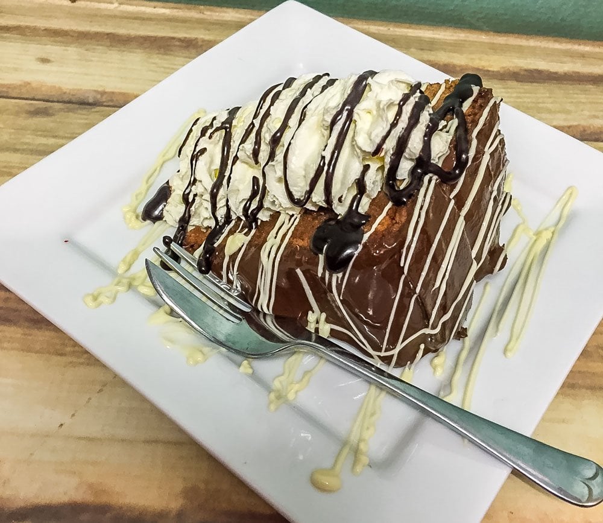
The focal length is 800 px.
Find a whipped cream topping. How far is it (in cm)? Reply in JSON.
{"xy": [301, 148], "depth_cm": 25.1}
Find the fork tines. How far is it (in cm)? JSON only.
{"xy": [206, 284], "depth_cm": 28.0}
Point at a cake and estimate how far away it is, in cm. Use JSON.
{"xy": [350, 206], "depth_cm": 25.1}
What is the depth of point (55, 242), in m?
0.284
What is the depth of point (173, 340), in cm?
26.3
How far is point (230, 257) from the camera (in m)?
0.275
